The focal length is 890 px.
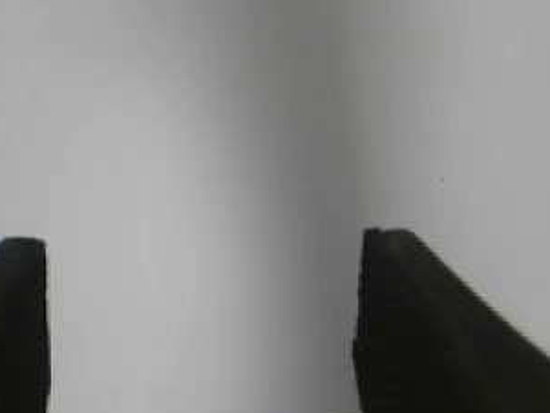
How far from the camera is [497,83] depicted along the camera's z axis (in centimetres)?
34.4

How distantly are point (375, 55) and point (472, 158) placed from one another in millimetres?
55

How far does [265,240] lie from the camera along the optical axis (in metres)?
0.353

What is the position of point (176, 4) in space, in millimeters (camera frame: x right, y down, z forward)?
(-37, -76, 331)

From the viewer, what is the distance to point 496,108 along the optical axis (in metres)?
0.346

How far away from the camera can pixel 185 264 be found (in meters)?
0.354

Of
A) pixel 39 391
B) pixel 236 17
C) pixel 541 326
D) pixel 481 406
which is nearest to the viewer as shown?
pixel 481 406

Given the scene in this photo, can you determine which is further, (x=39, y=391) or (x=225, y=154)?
(x=225, y=154)

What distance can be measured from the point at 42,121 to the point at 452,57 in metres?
0.158

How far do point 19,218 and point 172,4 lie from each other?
0.102 m

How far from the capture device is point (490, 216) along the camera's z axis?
35.6 cm

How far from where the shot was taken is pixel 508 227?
1.172 ft

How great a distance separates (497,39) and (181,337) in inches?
6.61

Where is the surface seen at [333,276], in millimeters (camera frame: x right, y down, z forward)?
(23, 27, 358)

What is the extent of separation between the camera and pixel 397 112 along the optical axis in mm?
345

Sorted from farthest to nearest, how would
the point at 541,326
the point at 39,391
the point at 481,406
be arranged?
the point at 541,326, the point at 39,391, the point at 481,406

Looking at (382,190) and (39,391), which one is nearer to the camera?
(39,391)

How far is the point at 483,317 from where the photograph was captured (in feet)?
0.319

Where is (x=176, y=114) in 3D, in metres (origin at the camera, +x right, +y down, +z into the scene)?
(-0.038, -0.035, 0.340)

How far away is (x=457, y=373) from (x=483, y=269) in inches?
11.07

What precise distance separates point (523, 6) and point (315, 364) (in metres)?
0.160

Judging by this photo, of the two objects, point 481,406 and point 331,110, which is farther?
point 331,110

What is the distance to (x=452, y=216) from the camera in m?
0.355
